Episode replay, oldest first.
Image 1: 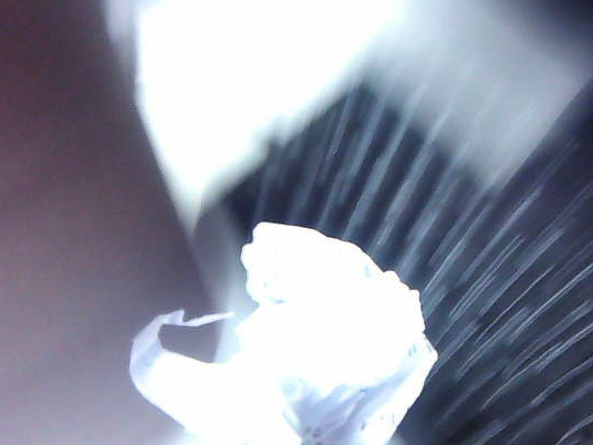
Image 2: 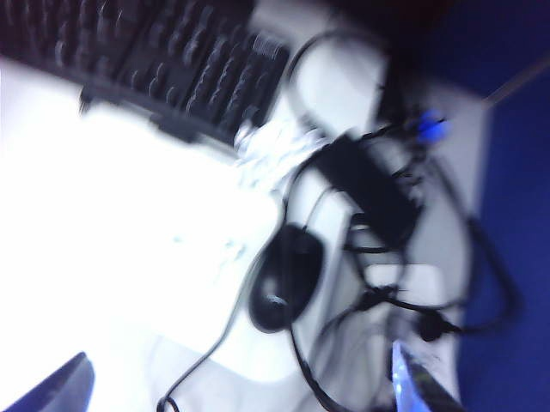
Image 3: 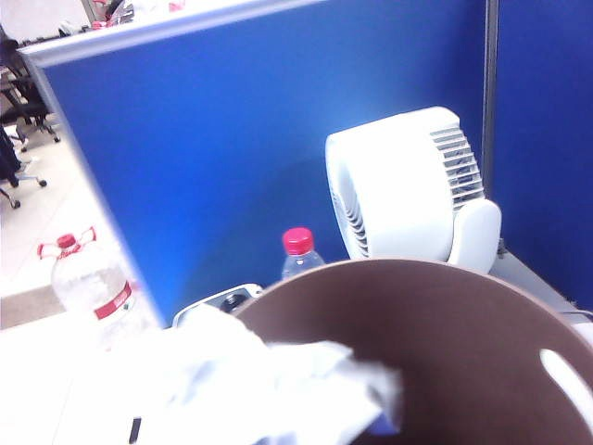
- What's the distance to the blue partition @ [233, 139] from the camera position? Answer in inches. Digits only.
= 23.1
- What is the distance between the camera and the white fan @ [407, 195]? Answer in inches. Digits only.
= 17.5
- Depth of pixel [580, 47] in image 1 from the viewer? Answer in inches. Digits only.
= 12.4
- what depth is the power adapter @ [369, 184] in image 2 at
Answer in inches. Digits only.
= 17.2
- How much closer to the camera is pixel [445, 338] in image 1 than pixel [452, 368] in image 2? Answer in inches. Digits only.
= 7.8
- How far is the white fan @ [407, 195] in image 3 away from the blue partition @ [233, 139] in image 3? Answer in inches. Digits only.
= 10.5
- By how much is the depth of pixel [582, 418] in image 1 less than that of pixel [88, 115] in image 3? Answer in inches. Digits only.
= 12.0
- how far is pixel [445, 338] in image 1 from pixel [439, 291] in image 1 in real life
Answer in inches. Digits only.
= 1.0
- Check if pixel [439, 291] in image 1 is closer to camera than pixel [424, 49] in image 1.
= Yep.
